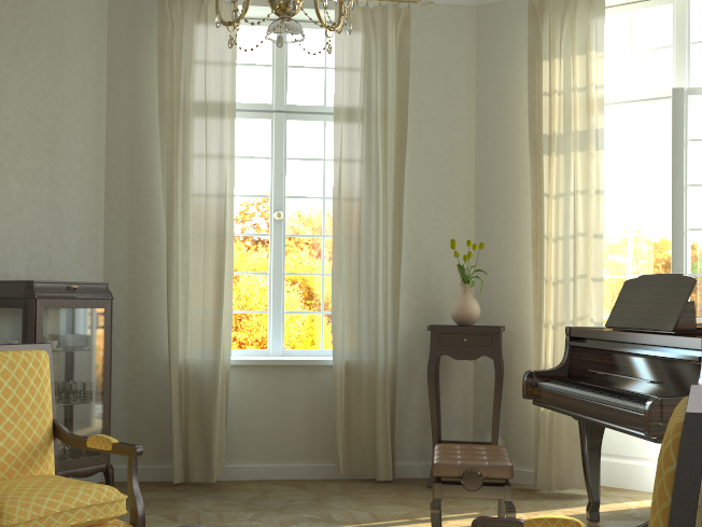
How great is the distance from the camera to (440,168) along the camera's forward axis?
708cm

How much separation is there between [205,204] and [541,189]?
7.65 ft

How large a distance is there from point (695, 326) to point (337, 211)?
117 inches

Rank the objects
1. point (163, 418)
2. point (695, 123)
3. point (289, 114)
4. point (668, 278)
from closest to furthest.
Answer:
point (668, 278), point (695, 123), point (163, 418), point (289, 114)

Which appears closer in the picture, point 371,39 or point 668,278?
point 668,278

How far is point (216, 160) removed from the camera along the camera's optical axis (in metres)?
6.62

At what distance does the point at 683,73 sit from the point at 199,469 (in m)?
4.25

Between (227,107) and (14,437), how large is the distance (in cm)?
339

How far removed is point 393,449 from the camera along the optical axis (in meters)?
6.79

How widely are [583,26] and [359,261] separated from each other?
2.19 metres

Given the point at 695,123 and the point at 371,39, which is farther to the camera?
the point at 371,39

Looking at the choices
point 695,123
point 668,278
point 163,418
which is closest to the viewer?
point 668,278

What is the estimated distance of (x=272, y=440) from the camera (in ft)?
22.3

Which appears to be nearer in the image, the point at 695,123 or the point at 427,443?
the point at 695,123

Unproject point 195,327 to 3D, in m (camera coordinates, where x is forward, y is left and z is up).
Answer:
(6.59, 1.08, -0.44)

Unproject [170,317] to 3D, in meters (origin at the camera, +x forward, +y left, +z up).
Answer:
(6.49, 1.24, -0.37)

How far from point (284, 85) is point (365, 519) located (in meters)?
3.32

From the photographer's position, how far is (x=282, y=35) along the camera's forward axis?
319cm

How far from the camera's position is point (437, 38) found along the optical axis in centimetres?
711

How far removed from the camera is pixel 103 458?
5.95 metres

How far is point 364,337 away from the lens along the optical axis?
6776 mm

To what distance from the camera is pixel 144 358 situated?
668cm

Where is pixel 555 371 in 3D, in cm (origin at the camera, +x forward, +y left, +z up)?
(533, -113, -60)
